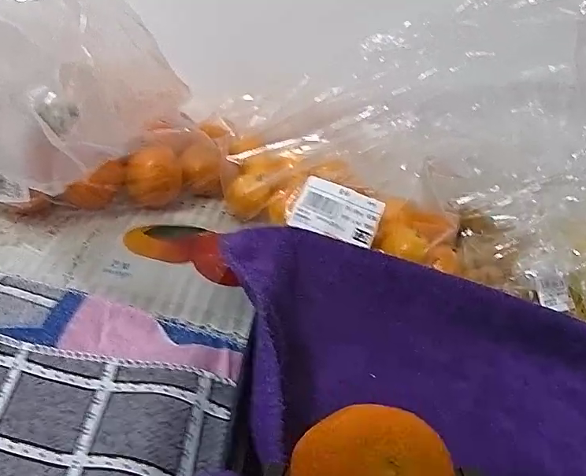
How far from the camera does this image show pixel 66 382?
18.0cm

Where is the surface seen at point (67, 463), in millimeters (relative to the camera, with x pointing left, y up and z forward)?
(85, -74, 148)

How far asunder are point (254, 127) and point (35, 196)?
0.148 m

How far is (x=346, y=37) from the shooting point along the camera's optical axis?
0.348m

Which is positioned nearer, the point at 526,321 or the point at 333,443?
the point at 333,443

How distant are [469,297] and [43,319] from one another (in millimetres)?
221

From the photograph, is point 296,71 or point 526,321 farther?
point 296,71

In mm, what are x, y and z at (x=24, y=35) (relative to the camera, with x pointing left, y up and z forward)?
(118, 95, 176)

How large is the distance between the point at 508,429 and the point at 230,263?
0.517 feet

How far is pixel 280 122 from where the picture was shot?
0.319m

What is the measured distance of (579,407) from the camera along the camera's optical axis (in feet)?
0.775

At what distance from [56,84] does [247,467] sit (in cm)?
17.5

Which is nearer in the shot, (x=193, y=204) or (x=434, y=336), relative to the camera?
(x=434, y=336)

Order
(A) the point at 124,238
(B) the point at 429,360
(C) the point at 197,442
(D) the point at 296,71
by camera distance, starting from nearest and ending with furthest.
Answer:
(C) the point at 197,442, (B) the point at 429,360, (A) the point at 124,238, (D) the point at 296,71

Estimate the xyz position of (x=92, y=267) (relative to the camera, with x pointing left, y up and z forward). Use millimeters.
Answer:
(108, -11, 245)

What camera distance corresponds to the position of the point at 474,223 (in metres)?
0.330

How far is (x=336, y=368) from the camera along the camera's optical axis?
0.221m

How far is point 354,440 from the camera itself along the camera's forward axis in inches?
3.77

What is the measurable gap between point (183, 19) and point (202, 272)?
0.693ft

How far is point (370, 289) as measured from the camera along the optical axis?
24.9 cm

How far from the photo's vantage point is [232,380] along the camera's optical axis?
20.3 centimetres

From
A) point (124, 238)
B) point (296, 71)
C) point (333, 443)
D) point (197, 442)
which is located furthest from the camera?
point (296, 71)
